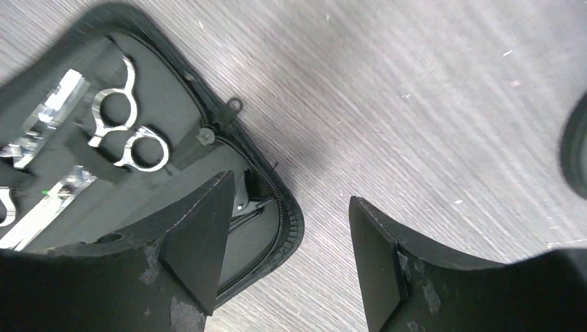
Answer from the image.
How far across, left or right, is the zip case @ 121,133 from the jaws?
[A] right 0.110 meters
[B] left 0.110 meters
[B]
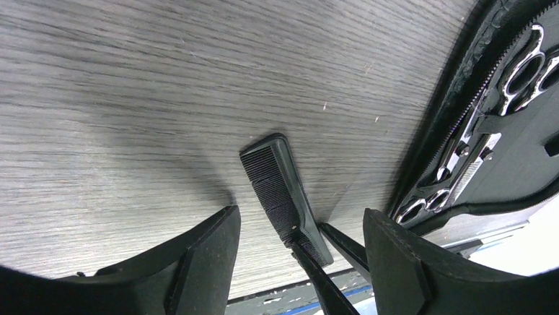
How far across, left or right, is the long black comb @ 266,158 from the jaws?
left 0.014 meters
